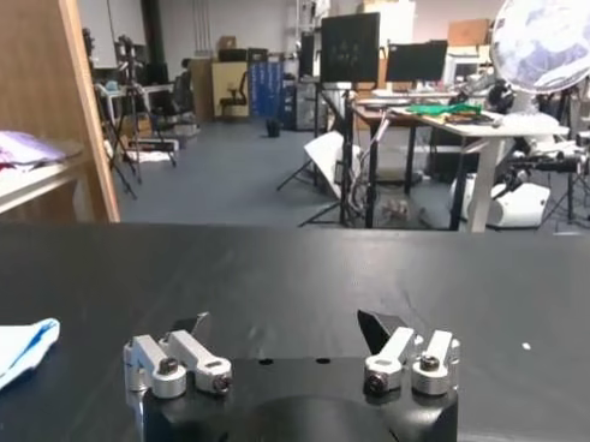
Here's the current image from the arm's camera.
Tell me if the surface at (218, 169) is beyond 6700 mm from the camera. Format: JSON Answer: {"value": false}
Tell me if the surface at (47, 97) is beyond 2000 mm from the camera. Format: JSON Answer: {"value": false}
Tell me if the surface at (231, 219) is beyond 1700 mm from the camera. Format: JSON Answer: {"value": true}
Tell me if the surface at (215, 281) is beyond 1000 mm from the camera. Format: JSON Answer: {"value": false}
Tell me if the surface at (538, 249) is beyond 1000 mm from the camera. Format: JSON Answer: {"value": false}
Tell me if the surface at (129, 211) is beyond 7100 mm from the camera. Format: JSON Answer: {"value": false}
